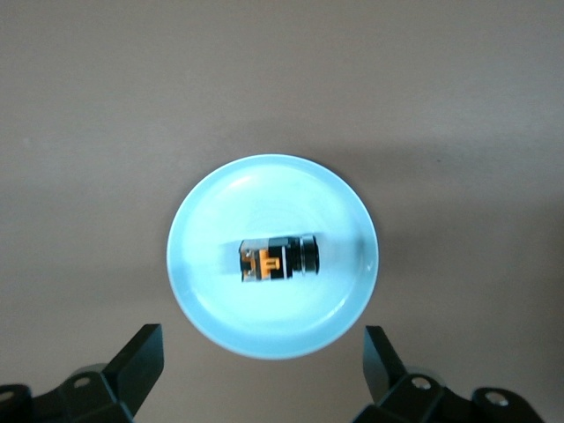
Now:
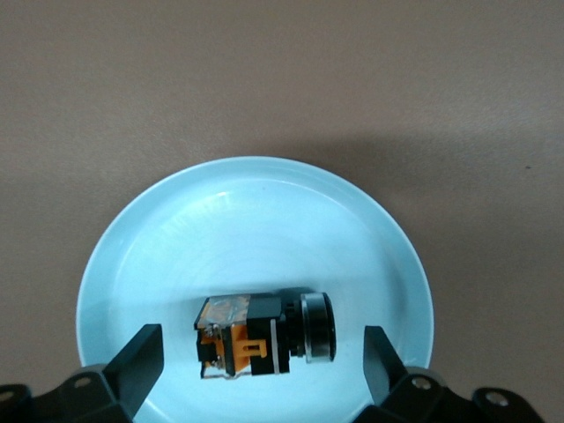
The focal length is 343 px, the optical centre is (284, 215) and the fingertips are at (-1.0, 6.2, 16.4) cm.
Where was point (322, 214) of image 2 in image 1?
[313, 189]
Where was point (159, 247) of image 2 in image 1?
[214, 208]
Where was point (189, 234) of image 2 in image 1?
[232, 201]
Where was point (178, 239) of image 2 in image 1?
[225, 203]
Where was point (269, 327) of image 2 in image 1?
[281, 251]
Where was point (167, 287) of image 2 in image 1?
[219, 232]
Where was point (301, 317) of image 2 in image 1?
[299, 248]
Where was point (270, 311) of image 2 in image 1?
[282, 242]
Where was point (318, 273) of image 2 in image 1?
[311, 225]
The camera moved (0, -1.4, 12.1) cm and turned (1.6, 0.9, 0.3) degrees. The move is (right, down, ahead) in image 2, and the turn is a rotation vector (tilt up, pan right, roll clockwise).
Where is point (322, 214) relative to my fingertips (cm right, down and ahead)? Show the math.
Same point in image 1: (313, 189)
Lens distortion: small
With the camera's turn undone = (313, 189) rotated by (-1.6, -0.9, -0.3) degrees = (307, 199)
Parallax in x = 307 - 322 = -15 px
Pixels from centre = 307 - 284 = 23 px
Depth = (focal length · move right - pixels from centre · move ahead) / parallax = (343 · 0 - 23 · 12.1) / (-15) = (0 - 278.3) / (-15) = -278.3 / (-15) = 18.6 cm
Right of the camera = (x - centre x) · depth / focal length = (322 - 284) · 18.6 / 343 = 2.1 cm
Down from the camera = (y - centre y) · depth / focal length = (214 - 215) · 18.6 / 343 = -0.1 cm
Offset = (right, down, depth) - fingertips = (2.1, -0.1, 18.6) - (-1.0, 6.2, 16.4) = (3.1, -6.3, 2.2) cm
Is that point where the fingertips would close? no
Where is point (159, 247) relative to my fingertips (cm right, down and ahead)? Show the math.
Same point in image 1: (214, 208)
Lens distortion: small
With the camera's turn undone = (214, 208) rotated by (-1.6, -0.9, -0.3) degrees = (208, 218)
Parallax in x = 208 - 159 = 49 px
Pixels from centre = 208 - 284 = -76 px
Depth = (focal length · move right - pixels from centre · move ahead) / parallax = (343 · 0 - (-76) · 12.1) / 49 = (0 - (-919.6)) / 49 = 919.6 / 49 = 18.8 cm
Right of the camera = (x - centre x) · depth / focal length = (159 - 284) · 18.8 / 343 = -6.9 cm
Down from the camera = (y - centre y) · depth / focal length = (247 - 215) · 18.8 / 343 = 1.8 cm
Offset = (right, down, depth) - fingertips = (-6.9, 1.8, 18.8) - (-1.0, 6.2, 16.4) = (-5.9, -4.4, 2.4) cm
Is that point where the fingertips would close? no
